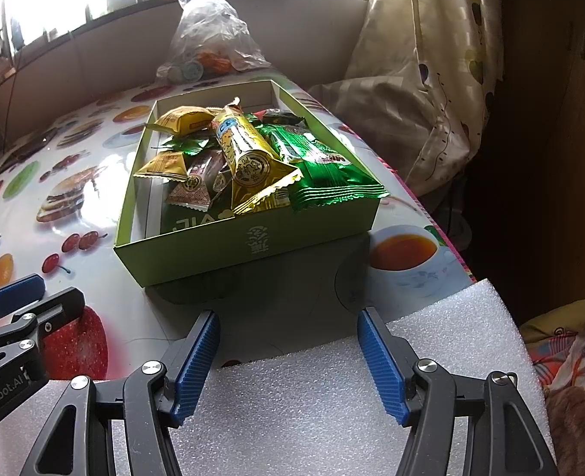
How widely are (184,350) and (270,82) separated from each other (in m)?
0.317

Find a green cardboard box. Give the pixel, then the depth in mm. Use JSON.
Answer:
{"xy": [243, 250], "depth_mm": 140}

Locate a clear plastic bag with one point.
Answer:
[209, 39]

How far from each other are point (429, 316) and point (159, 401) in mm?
130

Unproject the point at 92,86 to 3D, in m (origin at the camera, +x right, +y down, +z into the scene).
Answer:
(-0.489, -0.381, 0.431)

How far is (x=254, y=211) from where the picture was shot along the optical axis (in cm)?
12.0

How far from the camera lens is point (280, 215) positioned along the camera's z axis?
0.129 metres

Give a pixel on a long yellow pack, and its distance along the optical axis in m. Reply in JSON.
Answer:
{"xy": [243, 155], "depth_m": 0.125}

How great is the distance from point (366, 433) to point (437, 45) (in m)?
0.628

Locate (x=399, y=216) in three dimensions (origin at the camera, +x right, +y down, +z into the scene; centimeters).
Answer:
(7.7, -1.5, 17.9)

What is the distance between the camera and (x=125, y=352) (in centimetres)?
11.0

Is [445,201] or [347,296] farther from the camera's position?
[445,201]

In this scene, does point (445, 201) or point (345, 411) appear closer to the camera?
point (345, 411)

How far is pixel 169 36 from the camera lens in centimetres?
43.6

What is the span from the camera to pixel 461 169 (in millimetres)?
464

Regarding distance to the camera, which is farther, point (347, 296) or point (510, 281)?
point (510, 281)

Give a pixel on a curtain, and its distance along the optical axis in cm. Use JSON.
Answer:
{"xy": [425, 60], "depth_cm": 39.9}

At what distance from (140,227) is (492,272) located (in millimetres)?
825

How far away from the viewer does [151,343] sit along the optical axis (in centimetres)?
11.5

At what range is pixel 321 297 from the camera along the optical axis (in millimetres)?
138

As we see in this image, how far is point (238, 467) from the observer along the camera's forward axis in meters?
0.079
